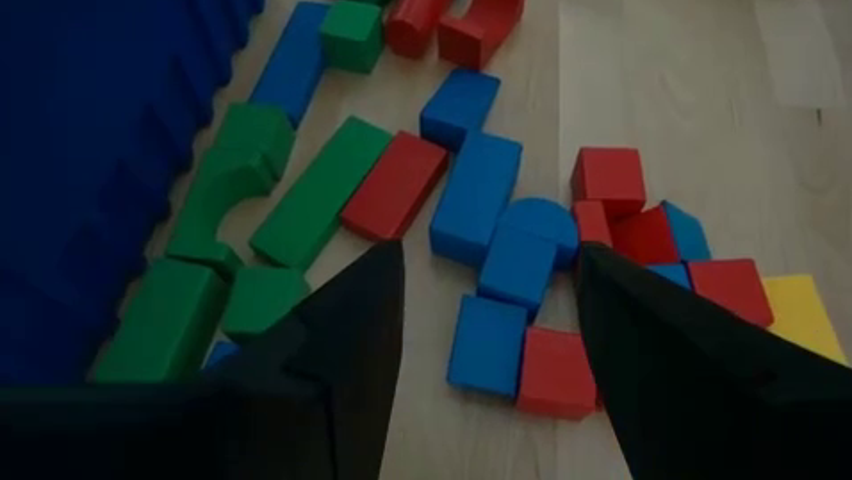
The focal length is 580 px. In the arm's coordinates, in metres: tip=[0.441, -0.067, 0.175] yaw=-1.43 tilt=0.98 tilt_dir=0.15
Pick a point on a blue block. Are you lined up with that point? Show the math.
Blue block: pixel (483, 366)
Spot straight below the gripper: (471, 447)
Error right in the picture ≈ 0.006 m
Error up in the picture ≈ 0.026 m
Picture right, in the arm's axes = (cos(yaw), sin(yaw)) = (cos(-1.43), sin(-1.43)) = (0.140, -0.990)
Picture up, in the arm's axes = (-sin(yaw), cos(yaw)) = (0.990, 0.140)
Move = error right × picture right + error up × picture up = 0.006 × (0.140, -0.990) + 0.026 × (0.990, 0.140) = (0.027, -0.002) m
Target = tip + move = (0.441, -0.067) + (0.027, -0.002) = (0.468, -0.069) m
Distance to move = √(0.027² + (-0.002)²) = 0.027 m
Lined up (within 0.02 m)? 0.027 ≥ 0.02, so no
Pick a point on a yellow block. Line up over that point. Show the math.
Yellow block: pixel (801, 323)
Spot straight below the gripper: (471, 447)
Error right in the picture ≈ 0.148 m
Error up in the picture ≈ 0.046 m
Picture right, in the arm's axes = (cos(yaw), sin(yaw)) = (cos(-1.43), sin(-1.43)) = (0.140, -0.990)
Picture up, in the arm's axes = (-sin(yaw), cos(yaw)) = (0.990, 0.140)
Move = error right × picture right + error up × picture up = 0.148 × (0.140, -0.990) + 0.046 × (0.990, 0.140) = (0.066, -0.140) m
Target = tip + move = (0.441, -0.067) + (0.066, -0.140) = (0.507, -0.207) m
Distance to move = √(0.066² + (-0.140)²) = 0.155 m
Lined up already (within 0.02 m)? 0.155 ≥ 0.02, so no
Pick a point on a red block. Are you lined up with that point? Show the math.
Red block: pixel (389, 198)
Spot straight below the gripper: (471, 447)
Error right in the picture ≈ -0.039 m
Error up in the picture ≈ 0.112 m
Picture right, in the arm's axes = (cos(yaw), sin(yaw)) = (cos(-1.43), sin(-1.43)) = (0.140, -0.990)
Picture up, in the arm's axes = (-sin(yaw), cos(yaw)) = (0.990, 0.140)
Move = error right × picture right + error up × picture up = -0.039 × (0.140, -0.990) + 0.112 × (0.990, 0.140) = (0.105, 0.054) m
Target = tip + move = (0.441, -0.067) + (0.105, 0.054) = (0.546, -0.013) m
Distance to move = √(0.105² + 0.054²) = 0.118 m
Lined up (within 0.02 m)? 0.118 ≥ 0.02, so no
